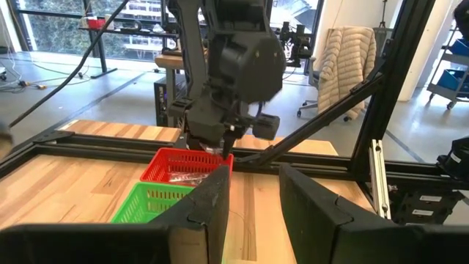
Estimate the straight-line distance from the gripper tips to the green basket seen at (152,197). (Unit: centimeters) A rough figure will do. 33 cm.
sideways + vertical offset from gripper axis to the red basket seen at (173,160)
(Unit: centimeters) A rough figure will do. 14 cm to the left, 17 cm down.
